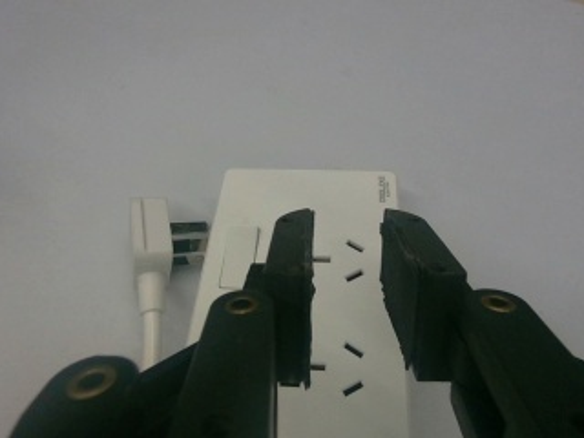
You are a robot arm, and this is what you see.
**depth from camera for the surface at <353, 252>
Report lengths in millimetres. No need to be exact. Write numbers in words.**
one hundred sixty-eight millimetres

**depth from camera for the surface at <422, 41>
Report lengths in millimetres. No need to be exact. Write numbers in words.**
two hundred seventy-three millimetres

**depth from camera for the surface at <539, 203>
Report lengths in millimetres. No need to be exact. Write numbers in words.**
one hundred ninety-nine millimetres

**depth from camera for the surface at <42, 104>
Report lengths in millimetres. No need to be exact. Write numbers in words.**
two hundred seventy-four millimetres

